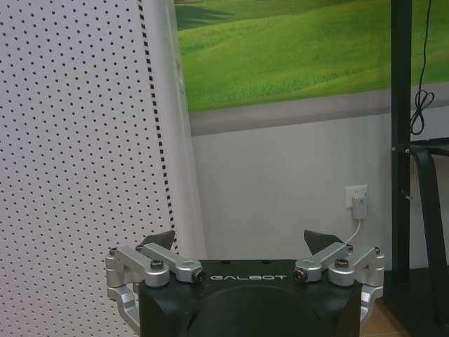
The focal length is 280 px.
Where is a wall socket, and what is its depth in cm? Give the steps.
Position in the image: (359, 191)
Endpoints: (346, 197), (367, 195)
Size in pixels = √((367 - 346)² + (197 - 195)²) = 21 px
Physical size ≈ 8.1 cm
Depth = focal length × physical size / size in pixels = 280 × 8.1 / 21 = 108.0 cm
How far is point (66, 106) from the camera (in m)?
0.469
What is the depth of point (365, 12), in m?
0.938
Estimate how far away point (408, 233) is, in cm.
95.1
